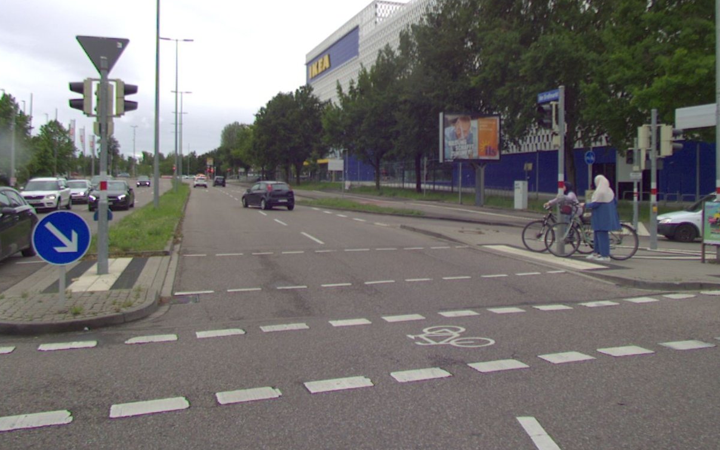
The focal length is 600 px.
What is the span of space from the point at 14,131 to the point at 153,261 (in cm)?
6260

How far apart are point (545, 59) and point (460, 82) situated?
560 inches

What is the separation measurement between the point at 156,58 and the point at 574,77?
70.2ft

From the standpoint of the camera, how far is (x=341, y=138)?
68970mm

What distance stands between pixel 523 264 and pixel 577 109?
26.3m

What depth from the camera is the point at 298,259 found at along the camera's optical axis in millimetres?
11945

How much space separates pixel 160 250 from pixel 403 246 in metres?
5.61

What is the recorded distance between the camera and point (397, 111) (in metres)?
56.8

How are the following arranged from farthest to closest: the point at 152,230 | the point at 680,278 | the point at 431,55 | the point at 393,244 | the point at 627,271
the point at 431,55 → the point at 152,230 → the point at 393,244 → the point at 627,271 → the point at 680,278

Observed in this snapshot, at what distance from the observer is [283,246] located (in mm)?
14415

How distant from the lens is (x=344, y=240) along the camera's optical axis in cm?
1595

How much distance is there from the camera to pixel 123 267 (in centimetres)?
1070

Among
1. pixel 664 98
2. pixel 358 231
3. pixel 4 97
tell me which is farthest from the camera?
pixel 4 97

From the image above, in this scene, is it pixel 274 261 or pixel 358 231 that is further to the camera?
pixel 358 231

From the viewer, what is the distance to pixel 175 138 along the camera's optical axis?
1838 inches

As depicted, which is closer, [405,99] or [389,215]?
[389,215]

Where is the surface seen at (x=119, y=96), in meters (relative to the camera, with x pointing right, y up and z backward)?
(-3.95, 2.05, -9.61)

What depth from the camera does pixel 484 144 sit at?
114 feet

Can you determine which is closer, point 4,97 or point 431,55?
point 431,55

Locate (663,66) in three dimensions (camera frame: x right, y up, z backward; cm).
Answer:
(1271, 644, -2454)

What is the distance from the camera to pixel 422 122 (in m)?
54.0

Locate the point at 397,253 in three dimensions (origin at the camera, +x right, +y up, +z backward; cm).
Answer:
(83, -60, -1311)

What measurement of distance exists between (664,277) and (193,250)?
9.40 metres
